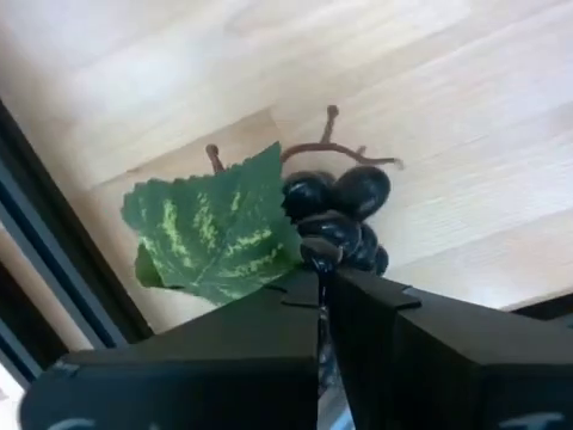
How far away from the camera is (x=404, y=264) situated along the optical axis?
0.552 feet

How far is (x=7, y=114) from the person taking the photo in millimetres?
146

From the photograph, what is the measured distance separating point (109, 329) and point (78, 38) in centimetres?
11.8

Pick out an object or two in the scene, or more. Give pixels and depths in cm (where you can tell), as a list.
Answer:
- berries (316,234): 11.2 cm
- brown stem (334,147): 15.0 cm
- green leaf (215,233)

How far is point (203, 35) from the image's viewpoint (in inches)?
5.35

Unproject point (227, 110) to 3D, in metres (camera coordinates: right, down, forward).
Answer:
(-0.022, -0.039, 0.145)

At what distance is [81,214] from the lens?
0.533 ft

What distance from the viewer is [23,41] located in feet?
0.450

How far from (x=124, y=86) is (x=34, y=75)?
3.4 cm

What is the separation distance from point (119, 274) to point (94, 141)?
0.060 metres

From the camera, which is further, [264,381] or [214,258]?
[214,258]

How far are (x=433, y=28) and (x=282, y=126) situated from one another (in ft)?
0.205

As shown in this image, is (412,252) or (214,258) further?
(412,252)

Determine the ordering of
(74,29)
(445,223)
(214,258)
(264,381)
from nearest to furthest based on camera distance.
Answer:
(264,381) → (214,258) → (74,29) → (445,223)

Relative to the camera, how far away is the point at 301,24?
0.134 metres

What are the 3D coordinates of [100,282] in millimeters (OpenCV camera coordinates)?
(-81, 30, 167)

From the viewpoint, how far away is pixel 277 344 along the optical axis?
0.147 ft

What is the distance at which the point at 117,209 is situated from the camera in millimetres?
161
